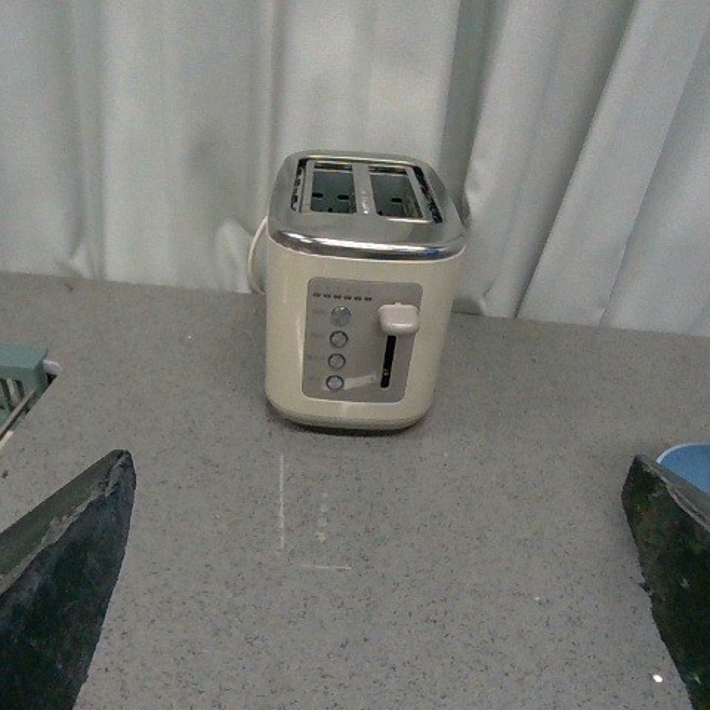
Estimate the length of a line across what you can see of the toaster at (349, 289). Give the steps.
Actual size: about 14.2 cm
Endpoints: (266, 289), (454, 291)
Apparent size = sqrt((454 - 266)^2 + (291 - 289)^2) = 188 px
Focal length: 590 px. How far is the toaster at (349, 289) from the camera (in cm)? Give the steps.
Depth = focal length * actual size / apparent size = 590 * 14.2 / 188 = 44.6 cm
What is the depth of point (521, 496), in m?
0.470
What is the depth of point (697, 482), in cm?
45.5
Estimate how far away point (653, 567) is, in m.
0.090
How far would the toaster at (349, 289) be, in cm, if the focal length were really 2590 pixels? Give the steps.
Depth = focal length * actual size / apparent size = 2590 * 14.2 / 188 = 195.6 cm
